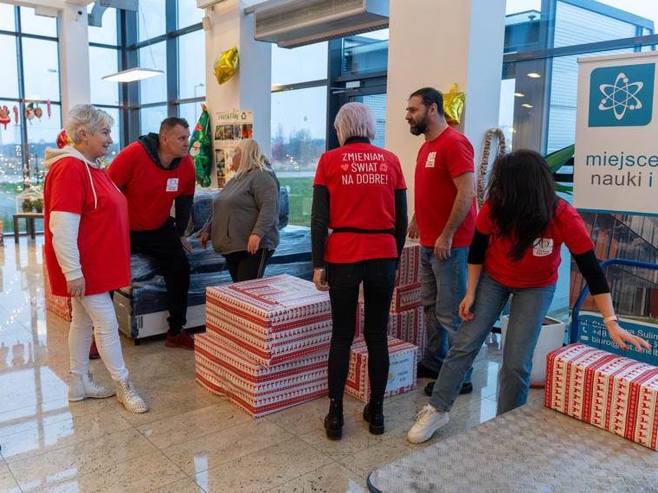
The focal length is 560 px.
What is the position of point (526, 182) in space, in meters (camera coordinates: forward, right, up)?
(2.14, 0.75, 0.25)

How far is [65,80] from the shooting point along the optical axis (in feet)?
30.9

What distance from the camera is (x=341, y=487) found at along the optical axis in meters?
2.24

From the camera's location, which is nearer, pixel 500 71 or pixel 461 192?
pixel 461 192

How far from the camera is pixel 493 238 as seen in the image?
2.33 metres

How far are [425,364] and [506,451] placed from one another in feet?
5.17

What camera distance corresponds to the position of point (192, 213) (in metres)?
4.30

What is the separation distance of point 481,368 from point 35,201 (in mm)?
7591

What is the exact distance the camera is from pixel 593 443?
6.28ft

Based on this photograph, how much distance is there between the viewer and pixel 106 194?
2.70 metres

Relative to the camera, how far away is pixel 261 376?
283 cm

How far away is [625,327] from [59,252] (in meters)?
2.99

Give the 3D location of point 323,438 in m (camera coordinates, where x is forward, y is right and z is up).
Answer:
(2.66, -0.03, -0.91)

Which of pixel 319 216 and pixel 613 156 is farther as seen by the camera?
pixel 613 156

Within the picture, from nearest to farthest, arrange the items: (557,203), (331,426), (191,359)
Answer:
(557,203), (331,426), (191,359)

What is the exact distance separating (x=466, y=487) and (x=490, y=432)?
1.20 ft

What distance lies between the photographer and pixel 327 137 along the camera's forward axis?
659 centimetres

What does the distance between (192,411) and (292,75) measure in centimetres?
515

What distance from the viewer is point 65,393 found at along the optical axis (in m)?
3.14

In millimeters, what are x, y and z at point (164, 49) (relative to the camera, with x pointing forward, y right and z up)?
(9710, -2848, 3420)

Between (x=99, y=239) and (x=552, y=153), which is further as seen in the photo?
(x=552, y=153)

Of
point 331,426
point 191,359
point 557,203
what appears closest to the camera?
point 557,203

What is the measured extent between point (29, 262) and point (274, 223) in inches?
198
